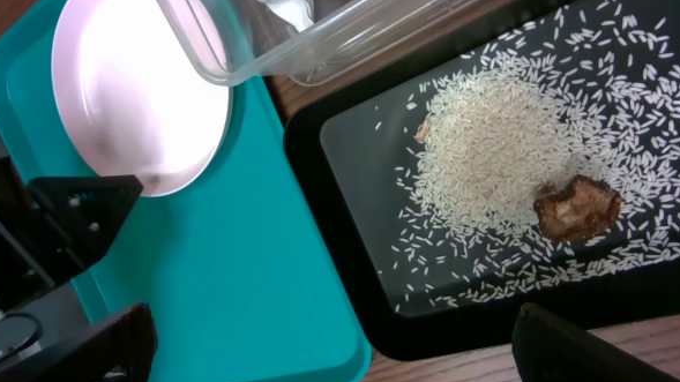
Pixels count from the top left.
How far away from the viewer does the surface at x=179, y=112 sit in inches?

~12.4 inches

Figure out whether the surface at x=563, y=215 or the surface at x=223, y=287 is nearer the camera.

the surface at x=563, y=215

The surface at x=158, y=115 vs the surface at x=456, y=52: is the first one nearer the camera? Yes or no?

no

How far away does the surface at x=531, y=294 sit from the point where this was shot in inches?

~10.3 inches

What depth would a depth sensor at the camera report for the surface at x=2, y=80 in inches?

~14.8 inches

